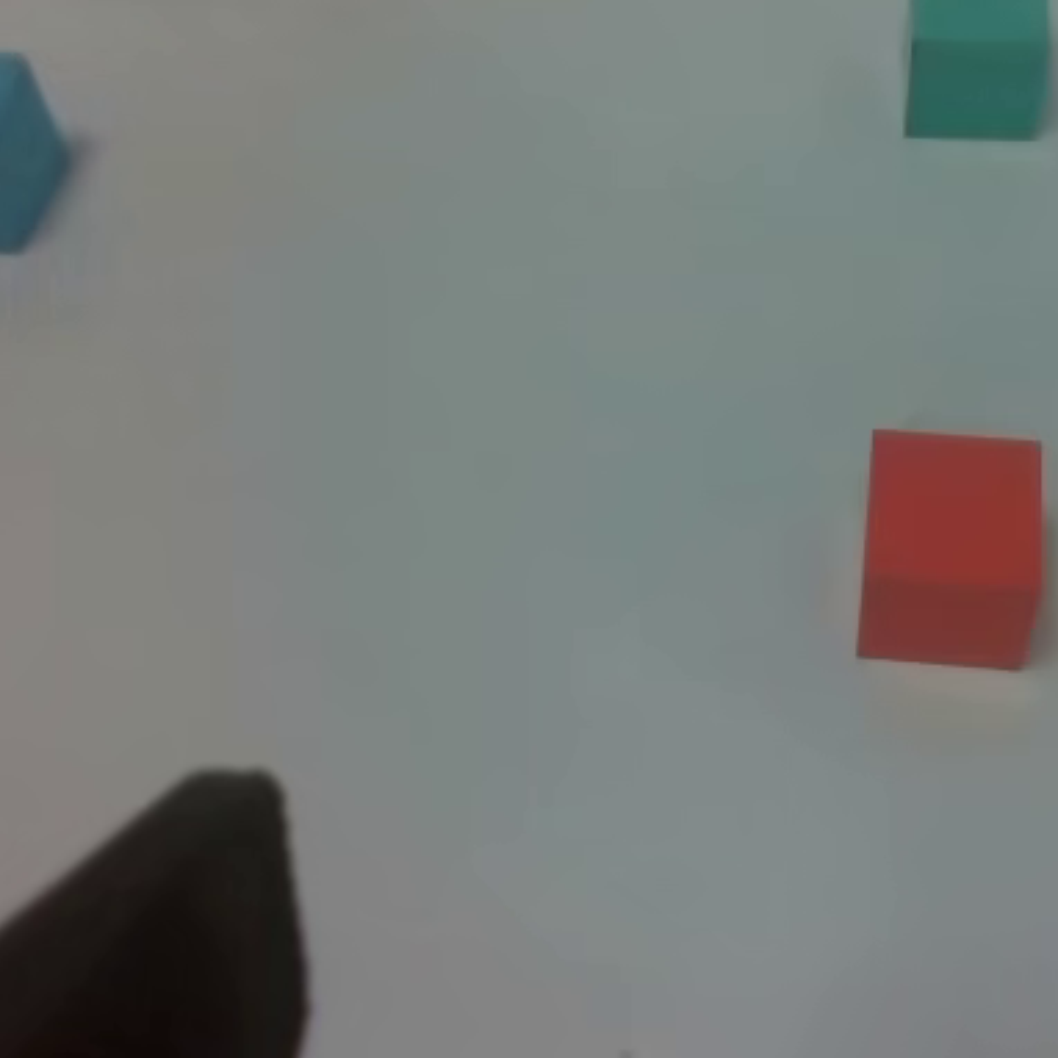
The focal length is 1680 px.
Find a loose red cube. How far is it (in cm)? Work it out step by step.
Position in the image: (956, 547)
Opposite edges: (947, 663), (962, 436)
Apparent span = √((962 − 947)² + (663 − 436)²) = 227 px
True span ≈ 5.5 cm
Distance = focal length × true span / apparent span = 1680 × 5.5 / 227 = 40.7 cm
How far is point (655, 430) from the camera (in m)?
0.450
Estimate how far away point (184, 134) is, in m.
0.521
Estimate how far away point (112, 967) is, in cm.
9.1
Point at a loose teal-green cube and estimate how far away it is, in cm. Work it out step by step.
Position in the image: (979, 45)
Opposite edges: (912, 44), (1051, 44)
Apparent span = 1051 − 912 = 139 px
True span ≈ 4.0 cm
Distance = focal length × true span / apparent span = 1680 × 4.0 / 139 = 48.3 cm
